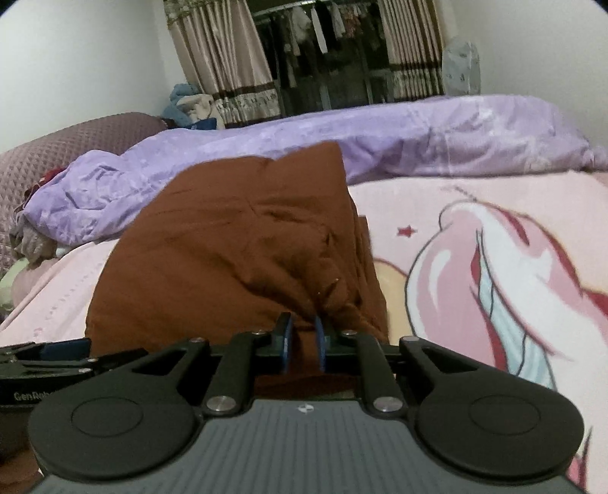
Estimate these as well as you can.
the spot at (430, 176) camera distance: 47 centimeters.
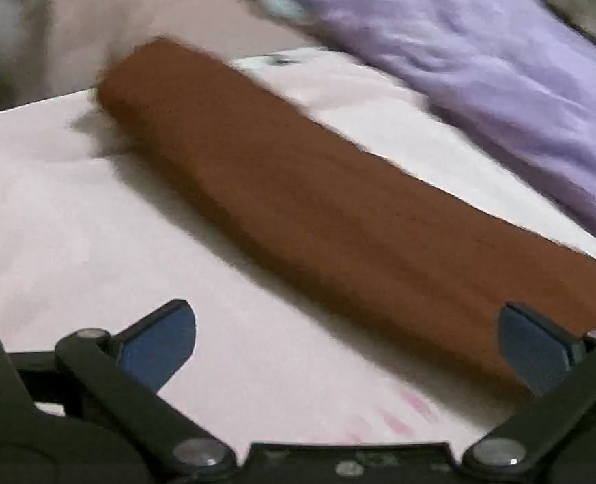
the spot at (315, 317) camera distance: 26 centimeters.
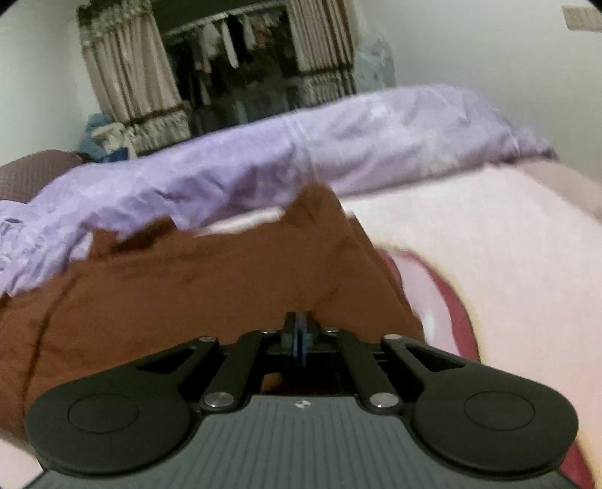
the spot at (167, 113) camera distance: 193 centimeters.
